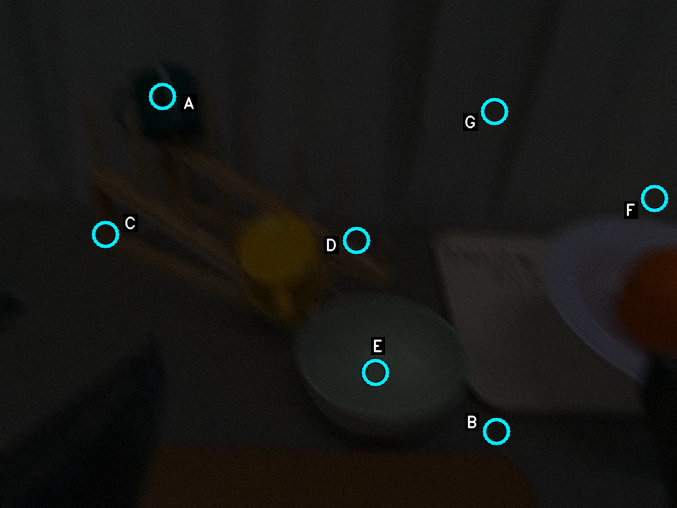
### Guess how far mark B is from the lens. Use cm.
Mark B is at a depth of 46.0 centimeters.

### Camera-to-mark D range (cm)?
Along the camera's viewing axis, mark D is 70.4 centimeters out.

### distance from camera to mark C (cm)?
The photo places mark C at a depth of 64.6 centimeters.

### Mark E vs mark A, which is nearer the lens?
Of mark E and mark A, the shallower in depth is mark E.

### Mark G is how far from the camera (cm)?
Seen from the camera, mark G lies at a depth of 66.8 centimeters.

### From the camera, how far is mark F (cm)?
The estimated depth of mark F from the camera is 70.6 centimeters.

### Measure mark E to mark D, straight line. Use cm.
Mark D lies at a distance from mark E of about 23.7 centimeters.

